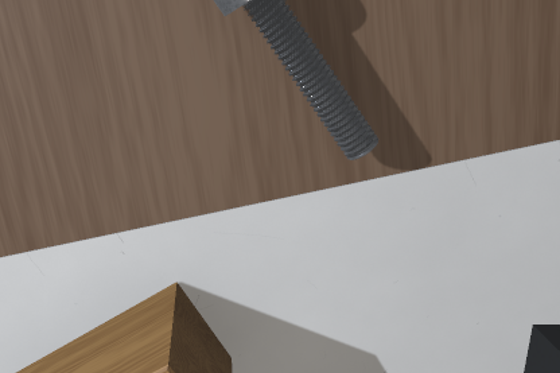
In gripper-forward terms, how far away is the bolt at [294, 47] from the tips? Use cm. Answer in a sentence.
Moving straight along its axis, the tool tip reaches the level of the bolt at [294, 47] after 15.4 cm.

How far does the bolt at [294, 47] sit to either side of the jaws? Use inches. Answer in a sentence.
To line the gripper up with the bolt at [294, 47], it needs to move 1.0 in to the right.

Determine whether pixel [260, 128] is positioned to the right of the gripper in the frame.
Yes

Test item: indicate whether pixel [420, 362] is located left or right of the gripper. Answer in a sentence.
Horizontally, pixel [420, 362] is offset from the gripper to the right.

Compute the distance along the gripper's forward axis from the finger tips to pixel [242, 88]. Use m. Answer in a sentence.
Counting only the direction the gripper points, pixel [242, 88] is ahead of the jaw tips by 0.174 m.

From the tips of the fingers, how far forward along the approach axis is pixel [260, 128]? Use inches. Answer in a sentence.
To be level with pixel [260, 128], the gripper must still advance 6.8 in.

